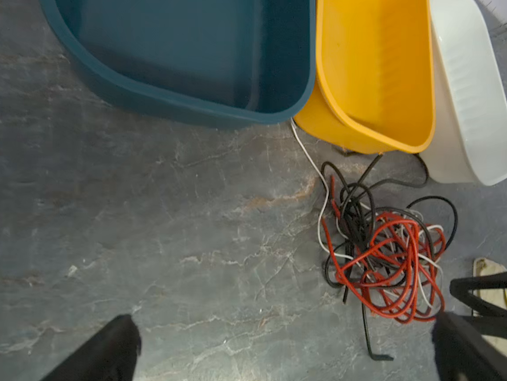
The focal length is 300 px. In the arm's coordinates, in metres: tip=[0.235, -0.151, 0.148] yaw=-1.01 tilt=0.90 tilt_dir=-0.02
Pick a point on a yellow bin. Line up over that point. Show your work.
Yellow bin: pixel (369, 107)
Where the gripper would land: (158, 287)
Error right in the image ≈ 0.218 m
Error up in the image ≈ 0.171 m
Image right, in the arm's axes = (cos(yaw), sin(yaw)) = (cos(-1.01), sin(-1.01)) = (0.532, -0.847)
Image up, in the arm's axes = (-sin(yaw), cos(yaw)) = (0.847, 0.532)
Move = error right × image right + error up × image up = 0.218 × (0.532, -0.847) + 0.171 × (0.847, 0.532) = (0.261, -0.094) m
Target = tip + move = (0.235, -0.151) + (0.261, -0.094) = (0.496, -0.245) m
Distance to move = √(0.261² + (-0.094)²) = 0.277 m
Lined up already (within 0.02 m)? 0.277 ≥ 0.02, so no
